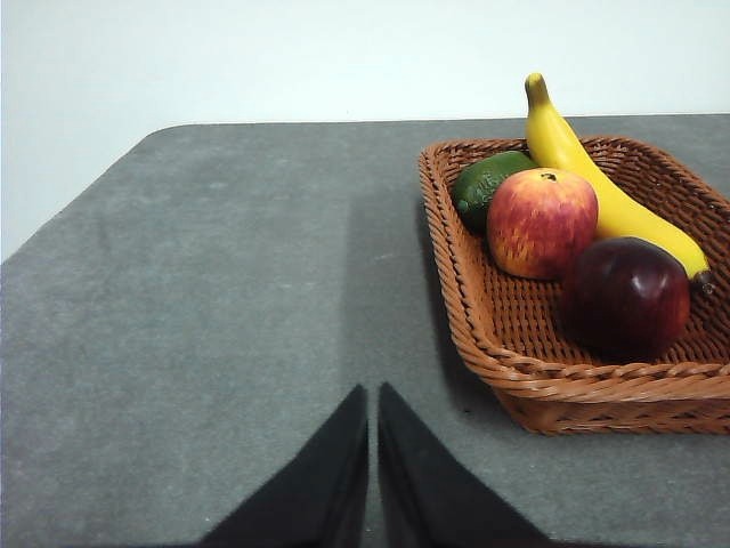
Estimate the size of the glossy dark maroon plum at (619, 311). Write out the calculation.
Real size ≈ 6.1 cm
Opposite edges: (599, 353), (653, 244)
Size in pixels = √((653 - 599)² + (353 - 244)²) = 122 px
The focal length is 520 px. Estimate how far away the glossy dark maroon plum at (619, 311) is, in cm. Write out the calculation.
Depth = focal length × real size / size in pixels = 520 × 6.1 / 122 = 26.0 cm
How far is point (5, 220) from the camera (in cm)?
76.0
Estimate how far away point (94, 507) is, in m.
0.22
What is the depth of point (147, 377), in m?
0.29
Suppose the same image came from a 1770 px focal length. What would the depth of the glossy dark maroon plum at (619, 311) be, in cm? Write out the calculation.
Depth = focal length × real size / size in pixels = 1770 × 6.1 / 122 = 88.5 cm
